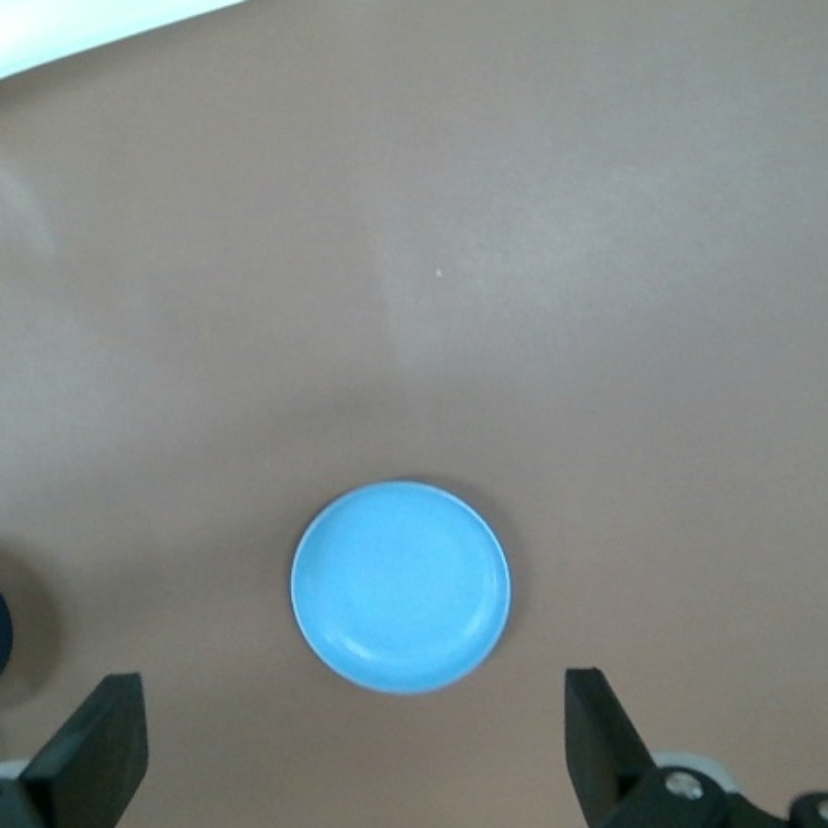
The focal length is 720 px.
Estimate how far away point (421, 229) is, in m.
0.625
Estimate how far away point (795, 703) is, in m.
0.665
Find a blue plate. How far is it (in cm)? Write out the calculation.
Pixel: (401, 570)
Edges: (292, 587), (509, 587)
Size in the image = 509 - 292 = 217 px
True size: about 19.9 cm
Distance from the camera = focal length * true size / size in the image = 720 * 19.9 / 217 = 66.0 cm
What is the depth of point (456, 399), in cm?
64.4
